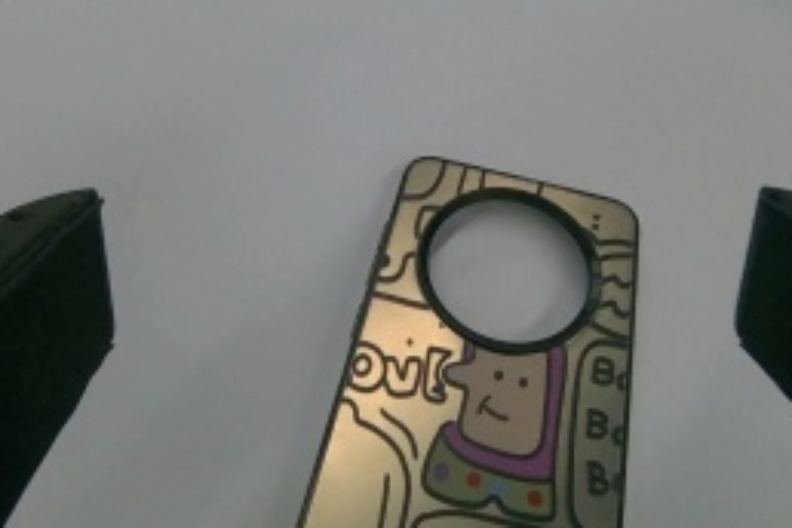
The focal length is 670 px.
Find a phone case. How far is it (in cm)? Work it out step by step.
Position in the image: (477, 431)
Edges: (350, 350), (628, 366)
Size in the image = sqrt((628 - 350)**2 + (366 - 350)**2) = 278 px
True size ~ 8.0 cm
Distance from the camera = focal length * true size / size in the image = 670 * 8.0 / 278 = 19.3 cm
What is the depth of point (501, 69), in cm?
26.7
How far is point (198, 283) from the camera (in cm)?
21.5
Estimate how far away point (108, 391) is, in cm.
19.6
